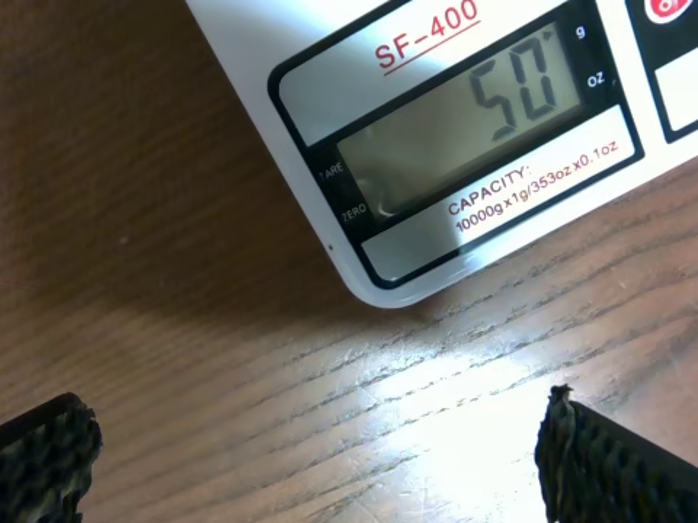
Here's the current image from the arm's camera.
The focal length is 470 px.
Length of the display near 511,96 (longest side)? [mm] 51 mm
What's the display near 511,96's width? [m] 0.020 m
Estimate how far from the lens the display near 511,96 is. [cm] 10.1 cm
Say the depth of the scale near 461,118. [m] 0.102 m
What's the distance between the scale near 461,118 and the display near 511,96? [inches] 0.5 in
